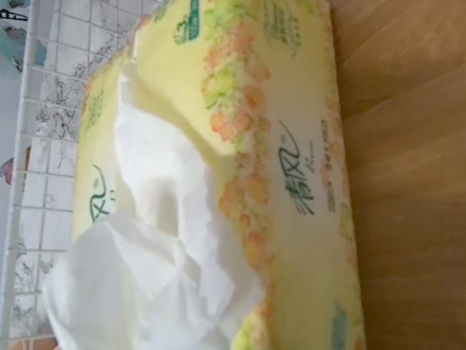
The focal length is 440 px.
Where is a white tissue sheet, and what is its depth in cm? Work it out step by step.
Pixel: (154, 288)
Edges: (43, 302), (215, 179)
Span in pixels = √((215 − 43)² + (302 − 179)²) = 211 px
Real span ≈ 5.2 cm
Distance from the camera = focal length × real span ÷ span in pixels = 440 × 5.2 ÷ 211 = 10.8 cm
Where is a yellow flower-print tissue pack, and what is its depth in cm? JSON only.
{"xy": [233, 51], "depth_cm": 11.6}
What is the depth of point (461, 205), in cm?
11.3
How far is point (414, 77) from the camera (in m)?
0.129
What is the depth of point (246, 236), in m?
0.102
